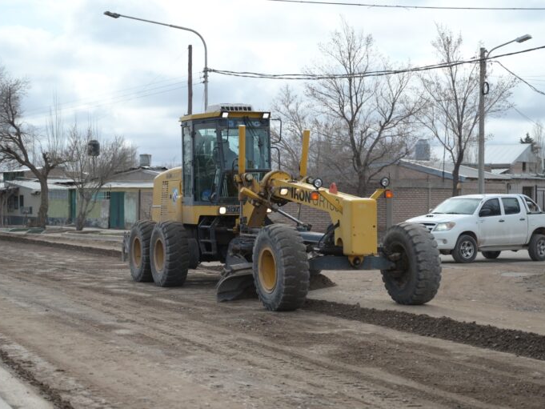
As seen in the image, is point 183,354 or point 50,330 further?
point 50,330

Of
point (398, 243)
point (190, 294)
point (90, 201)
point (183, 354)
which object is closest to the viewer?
point (183, 354)

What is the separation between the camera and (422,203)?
37.2 metres

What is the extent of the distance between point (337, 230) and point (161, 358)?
428cm

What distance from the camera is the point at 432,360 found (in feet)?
27.6

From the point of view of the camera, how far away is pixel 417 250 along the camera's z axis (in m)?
11.9

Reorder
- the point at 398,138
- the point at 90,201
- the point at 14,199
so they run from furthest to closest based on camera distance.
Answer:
the point at 14,199 → the point at 90,201 → the point at 398,138

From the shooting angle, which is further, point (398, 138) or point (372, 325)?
point (398, 138)

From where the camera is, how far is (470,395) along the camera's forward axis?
6.96 meters

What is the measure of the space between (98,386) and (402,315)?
4.97 metres

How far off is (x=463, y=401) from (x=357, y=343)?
8.74 ft

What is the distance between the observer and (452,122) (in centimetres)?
3492

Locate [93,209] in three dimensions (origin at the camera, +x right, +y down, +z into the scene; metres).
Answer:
(-11.17, 0.30, 49.80)

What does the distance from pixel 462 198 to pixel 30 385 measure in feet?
54.9

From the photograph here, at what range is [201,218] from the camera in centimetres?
1544

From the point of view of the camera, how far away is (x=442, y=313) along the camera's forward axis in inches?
456

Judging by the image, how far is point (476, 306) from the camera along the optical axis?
12630mm

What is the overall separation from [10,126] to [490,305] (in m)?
42.4

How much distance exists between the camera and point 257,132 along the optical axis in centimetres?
1498

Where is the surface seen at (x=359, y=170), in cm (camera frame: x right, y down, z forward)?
(363, -140, 3326)

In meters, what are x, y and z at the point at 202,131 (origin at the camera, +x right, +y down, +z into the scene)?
(-1.33, -1.39, 15.30)

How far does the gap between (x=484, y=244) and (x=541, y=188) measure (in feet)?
99.6

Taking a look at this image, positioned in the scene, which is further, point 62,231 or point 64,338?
point 62,231
